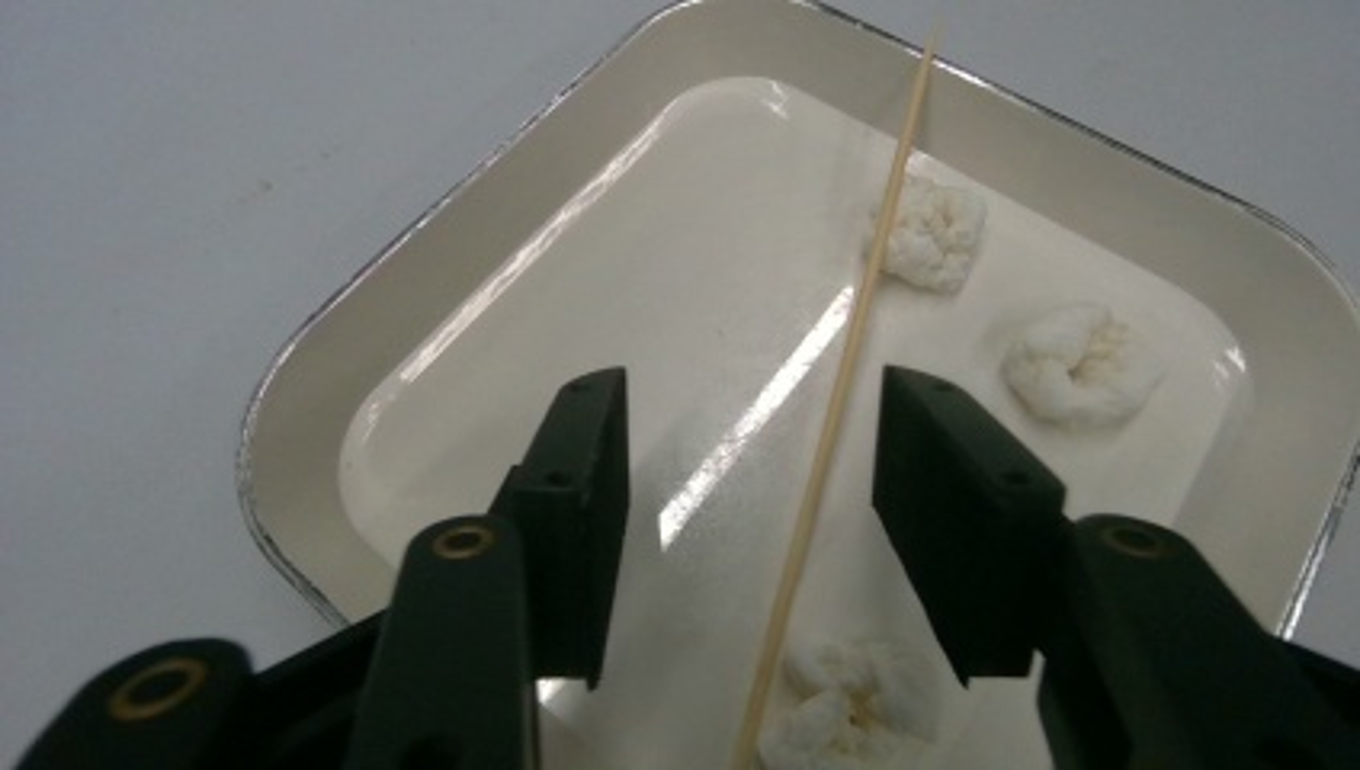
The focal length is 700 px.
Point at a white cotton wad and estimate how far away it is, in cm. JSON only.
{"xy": [1082, 373], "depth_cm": 12.3}
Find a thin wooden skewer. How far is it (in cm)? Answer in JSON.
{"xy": [806, 524], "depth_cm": 12.1}
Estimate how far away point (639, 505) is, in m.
0.124
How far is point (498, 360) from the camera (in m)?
0.136
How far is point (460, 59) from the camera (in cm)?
17.4
